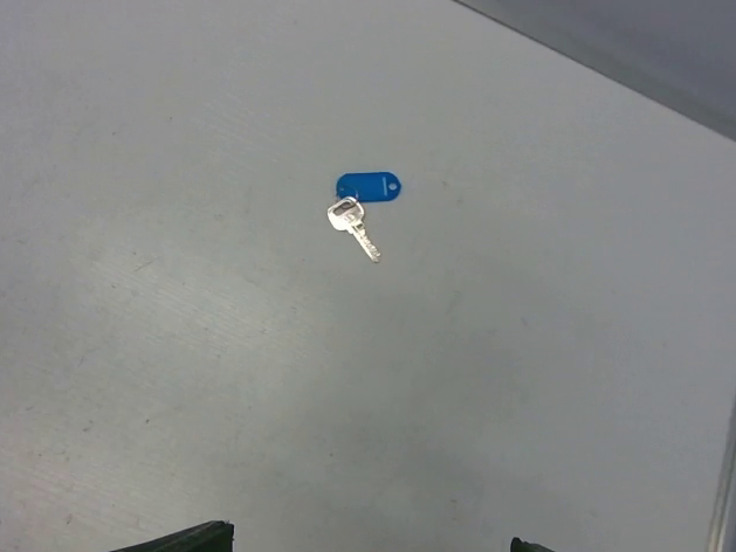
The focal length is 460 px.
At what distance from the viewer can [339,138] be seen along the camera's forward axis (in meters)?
0.285

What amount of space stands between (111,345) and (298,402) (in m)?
0.125

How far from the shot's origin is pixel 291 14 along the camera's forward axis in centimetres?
27.4

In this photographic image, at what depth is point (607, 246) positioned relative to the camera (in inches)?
12.09

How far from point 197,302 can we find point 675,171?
0.327 m

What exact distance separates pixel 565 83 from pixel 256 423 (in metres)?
0.299

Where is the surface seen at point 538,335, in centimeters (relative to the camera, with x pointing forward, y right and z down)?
(31.2, 11.6, 4.0)

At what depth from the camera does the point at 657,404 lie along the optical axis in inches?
12.81

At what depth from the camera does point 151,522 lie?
12.19 inches

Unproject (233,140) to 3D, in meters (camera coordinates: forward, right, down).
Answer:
(0.281, -0.083, -0.083)

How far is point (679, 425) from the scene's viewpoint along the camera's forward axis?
1.080 feet

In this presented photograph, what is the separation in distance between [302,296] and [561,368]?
0.601ft

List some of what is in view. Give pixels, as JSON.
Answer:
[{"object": "blue key", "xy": [368, 187]}]

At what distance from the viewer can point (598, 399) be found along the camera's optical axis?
0.321 m

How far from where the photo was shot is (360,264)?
0.973ft
